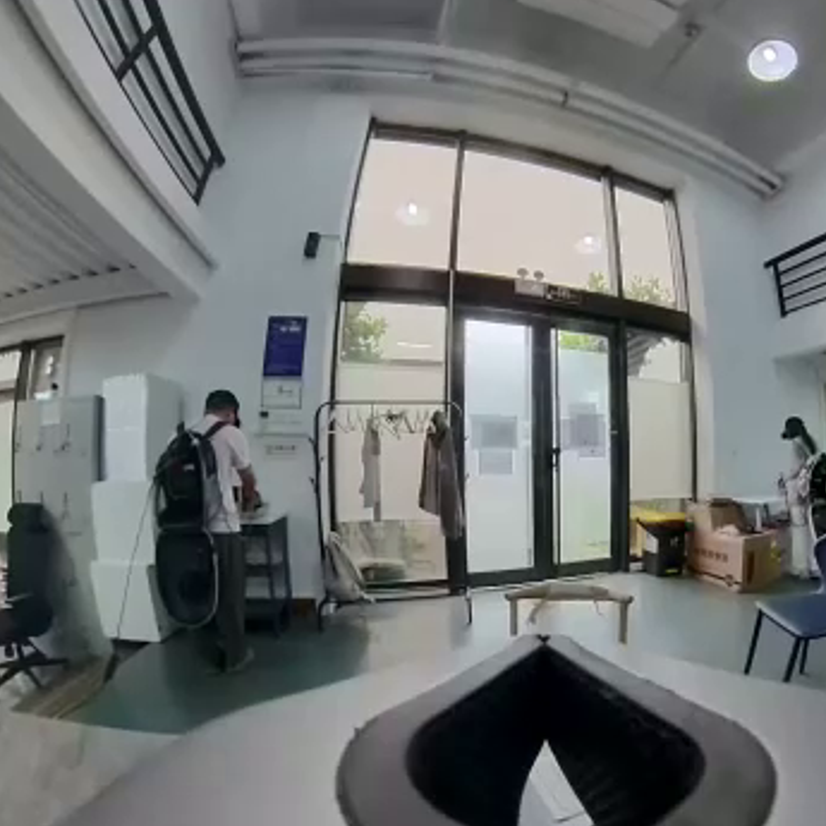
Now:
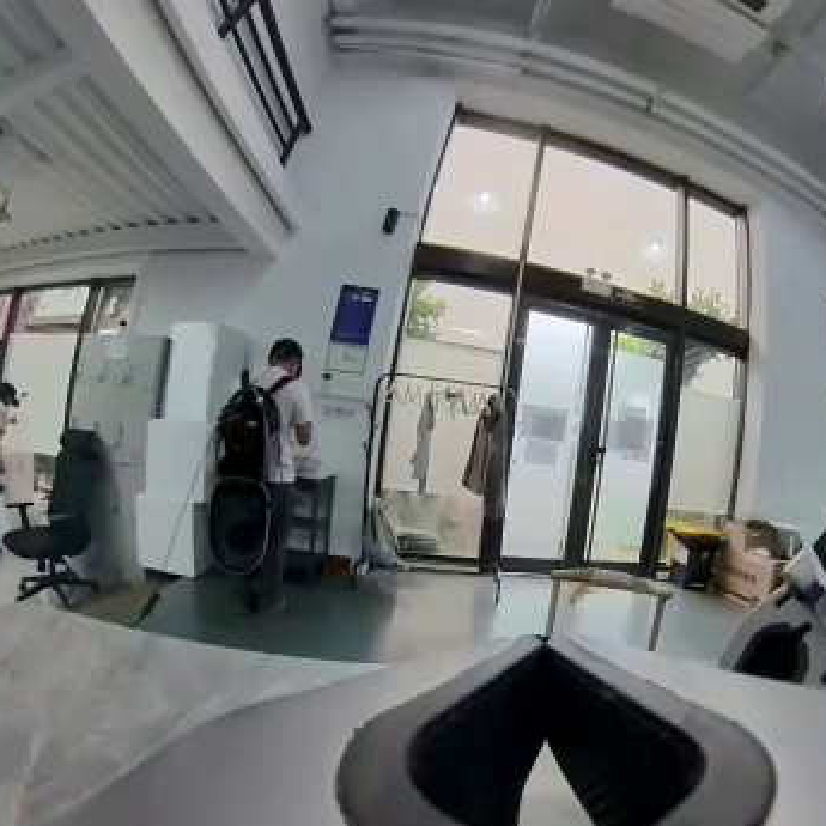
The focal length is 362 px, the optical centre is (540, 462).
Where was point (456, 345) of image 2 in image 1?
[395, 364]
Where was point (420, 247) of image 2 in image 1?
[346, 269]
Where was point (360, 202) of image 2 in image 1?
[279, 229]
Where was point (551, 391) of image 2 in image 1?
[497, 399]
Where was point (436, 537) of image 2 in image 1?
[402, 563]
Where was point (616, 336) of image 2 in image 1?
[556, 334]
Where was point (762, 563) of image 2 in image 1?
[732, 541]
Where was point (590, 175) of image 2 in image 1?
[512, 176]
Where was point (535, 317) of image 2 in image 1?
[471, 325]
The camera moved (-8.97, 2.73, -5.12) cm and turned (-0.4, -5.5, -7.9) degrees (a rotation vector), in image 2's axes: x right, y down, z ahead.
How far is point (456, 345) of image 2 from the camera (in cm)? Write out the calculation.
Match in image 1: (395, 364)
Lens distortion: small
Without the rotation = (395, 364) rotated by (0.4, 5.5, 7.9) degrees = (448, 348)
Disparity in x = 448 - 456 = -8 px, too small to triangulate
Estimated depth ≈ 284.6 cm
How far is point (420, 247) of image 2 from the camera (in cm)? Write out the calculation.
Match in image 1: (346, 269)
Lens distortion: too large to triangulate
Estimated depth ≈ 265.1 cm
